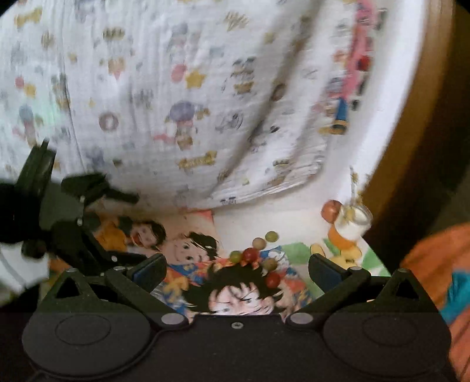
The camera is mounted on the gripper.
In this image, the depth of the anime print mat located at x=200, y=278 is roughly 38.2 cm.
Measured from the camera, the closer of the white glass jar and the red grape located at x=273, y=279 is the red grape.
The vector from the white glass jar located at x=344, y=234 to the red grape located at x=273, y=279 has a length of 21.2 cm.
